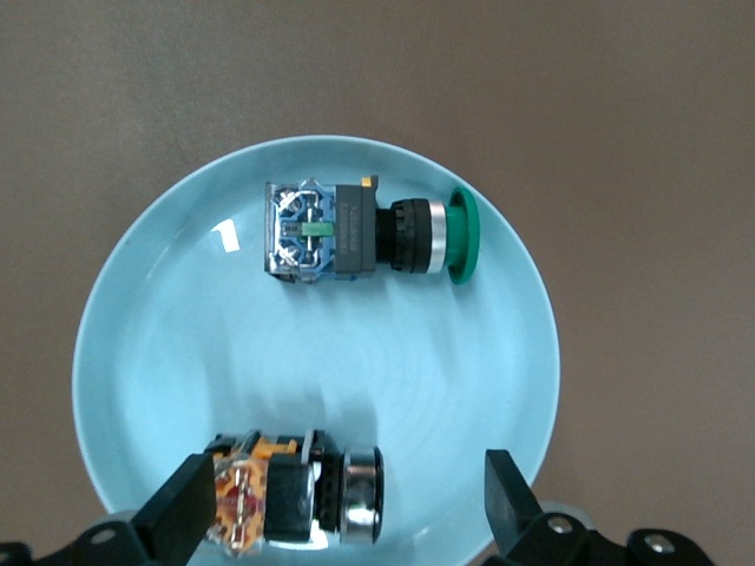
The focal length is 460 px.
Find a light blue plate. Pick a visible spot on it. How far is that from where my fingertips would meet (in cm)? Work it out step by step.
Where the fingertips would meet: at (352, 461), depth ≈ 16.4 cm
Light blue plate: at (422, 368), depth ≈ 19.9 cm
Ahead = object depth - fingertip depth = 19.9 - 16.4 = 3.5 cm
Right of the fingertips ≈ 2.8 cm
Down from the fingertips ≈ -2.7 cm
Total distance = √(ahead² + right² + down²) = √(3.5² + 2.8² + (-2.7)²) = 5.2 cm
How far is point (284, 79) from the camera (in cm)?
19.5
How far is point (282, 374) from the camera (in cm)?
19.0
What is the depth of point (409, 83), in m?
0.203
